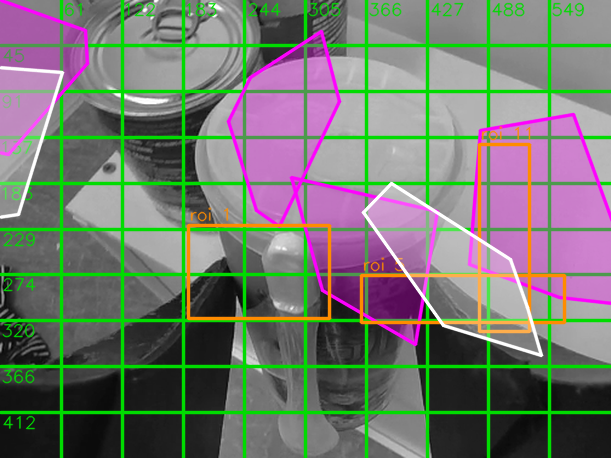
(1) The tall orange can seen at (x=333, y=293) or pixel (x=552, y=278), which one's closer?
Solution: The tall orange can seen at (x=333, y=293) is closest.
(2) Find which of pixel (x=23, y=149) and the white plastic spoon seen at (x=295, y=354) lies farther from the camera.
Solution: Pixel (x=23, y=149) is deeper.
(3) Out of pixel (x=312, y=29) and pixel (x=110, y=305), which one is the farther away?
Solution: Pixel (x=110, y=305), I'd say.
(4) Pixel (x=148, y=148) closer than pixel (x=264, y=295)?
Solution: No.
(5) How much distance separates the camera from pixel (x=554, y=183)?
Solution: About 11.5 inches from the camera.
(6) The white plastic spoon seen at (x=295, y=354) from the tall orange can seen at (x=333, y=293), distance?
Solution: That's roughly 0.9 inches.
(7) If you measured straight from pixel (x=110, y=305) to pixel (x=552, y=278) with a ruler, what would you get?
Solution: Roughly 21.7 inches.
